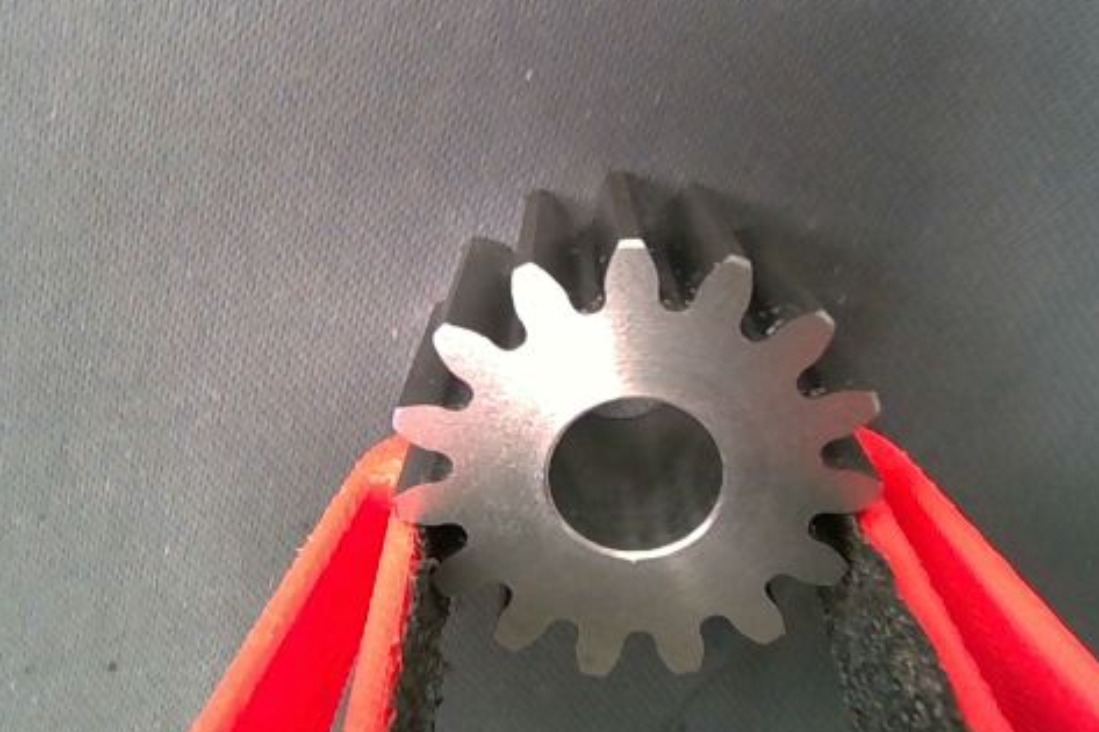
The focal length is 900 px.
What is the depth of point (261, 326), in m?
0.101
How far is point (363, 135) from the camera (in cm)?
9.5
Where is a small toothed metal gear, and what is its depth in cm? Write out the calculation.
Position in the image: (637, 447)
Edge pixels: (461, 275), (765, 585)
Size in the image = √((765 − 461)² + (585 − 275)²) = 434 px
Actual size ≈ 4.0 cm
Depth = focal length × actual size / size in the image = 900 × 4.0 / 434 = 8.3 cm
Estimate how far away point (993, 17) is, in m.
0.090
